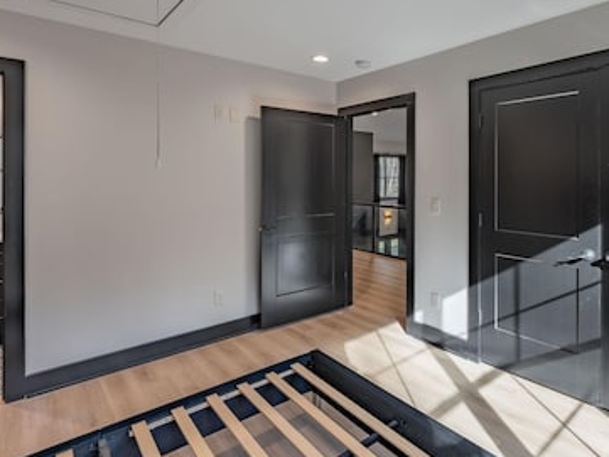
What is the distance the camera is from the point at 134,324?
10.8 ft

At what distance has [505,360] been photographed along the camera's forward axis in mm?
2640

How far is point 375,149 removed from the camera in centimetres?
797

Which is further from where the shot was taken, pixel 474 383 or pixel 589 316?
pixel 474 383

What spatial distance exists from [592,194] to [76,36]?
348 cm

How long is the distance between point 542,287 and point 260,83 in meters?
2.87

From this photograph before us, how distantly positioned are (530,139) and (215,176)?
8.27 feet

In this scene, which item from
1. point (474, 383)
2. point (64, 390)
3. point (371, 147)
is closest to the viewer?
point (474, 383)

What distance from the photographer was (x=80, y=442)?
1.64 meters

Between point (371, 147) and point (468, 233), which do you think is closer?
point (468, 233)

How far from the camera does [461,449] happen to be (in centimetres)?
131

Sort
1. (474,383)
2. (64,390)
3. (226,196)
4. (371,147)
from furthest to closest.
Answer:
(371,147)
(226,196)
(64,390)
(474,383)

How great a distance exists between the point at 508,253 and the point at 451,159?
85 cm

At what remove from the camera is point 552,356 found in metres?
2.34

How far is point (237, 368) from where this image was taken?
3104mm

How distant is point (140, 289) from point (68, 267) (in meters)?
0.48

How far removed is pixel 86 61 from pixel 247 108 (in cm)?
116

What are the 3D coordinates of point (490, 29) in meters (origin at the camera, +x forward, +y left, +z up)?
(2.38, -1.28, 1.38)

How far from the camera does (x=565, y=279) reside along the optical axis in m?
2.23

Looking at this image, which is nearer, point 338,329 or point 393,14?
point 393,14

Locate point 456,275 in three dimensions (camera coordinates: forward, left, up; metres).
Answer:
(2.97, -1.22, -0.37)

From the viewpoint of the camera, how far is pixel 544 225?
2.31 m

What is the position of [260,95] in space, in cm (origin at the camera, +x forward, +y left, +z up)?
(363, 35, 123)
